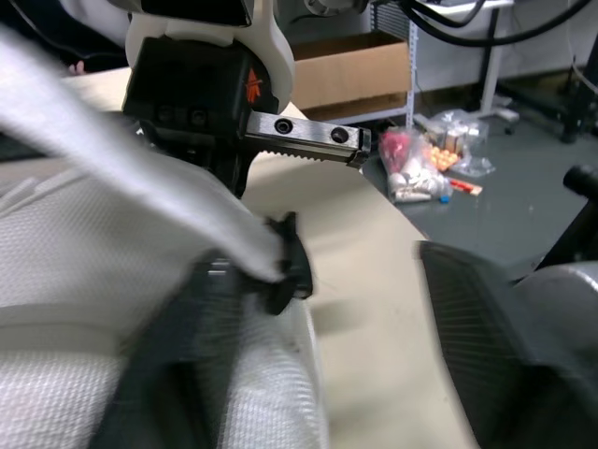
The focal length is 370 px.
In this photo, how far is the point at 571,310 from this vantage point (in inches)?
10.42

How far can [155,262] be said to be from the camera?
0.326ft

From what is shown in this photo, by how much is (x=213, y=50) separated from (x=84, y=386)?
0.103 m

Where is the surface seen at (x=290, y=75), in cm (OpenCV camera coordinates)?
(-0.4, -6.0, 14.6)

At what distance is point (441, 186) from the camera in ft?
4.377

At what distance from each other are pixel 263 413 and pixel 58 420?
0.132 ft

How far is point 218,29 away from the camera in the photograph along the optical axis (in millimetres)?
119

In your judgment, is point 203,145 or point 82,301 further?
point 203,145

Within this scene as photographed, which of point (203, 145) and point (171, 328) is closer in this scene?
point (171, 328)

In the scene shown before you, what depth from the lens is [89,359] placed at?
2.97 inches

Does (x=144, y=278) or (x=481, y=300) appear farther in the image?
(x=144, y=278)

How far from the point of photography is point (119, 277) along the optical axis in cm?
9.2

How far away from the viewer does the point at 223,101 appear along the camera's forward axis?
11.6 centimetres

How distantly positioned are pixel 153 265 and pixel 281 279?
3.6 cm

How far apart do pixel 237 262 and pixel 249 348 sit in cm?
2.2

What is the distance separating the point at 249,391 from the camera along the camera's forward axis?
8.4 cm

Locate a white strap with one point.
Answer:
(122,179)

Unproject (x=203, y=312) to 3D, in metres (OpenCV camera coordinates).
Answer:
(-0.017, 0.016, 0.066)
